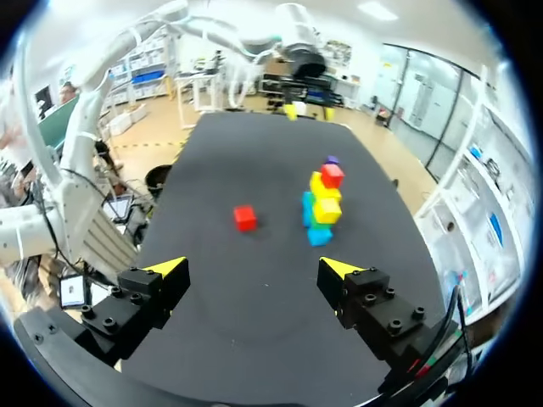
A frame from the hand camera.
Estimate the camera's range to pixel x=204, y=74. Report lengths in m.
1.718 m

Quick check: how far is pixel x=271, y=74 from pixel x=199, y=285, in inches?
140.5 in

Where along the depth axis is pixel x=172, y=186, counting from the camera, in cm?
38.4 cm

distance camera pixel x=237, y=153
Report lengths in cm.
49.3 cm

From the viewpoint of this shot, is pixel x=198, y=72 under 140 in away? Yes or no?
yes

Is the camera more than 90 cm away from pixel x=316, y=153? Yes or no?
no

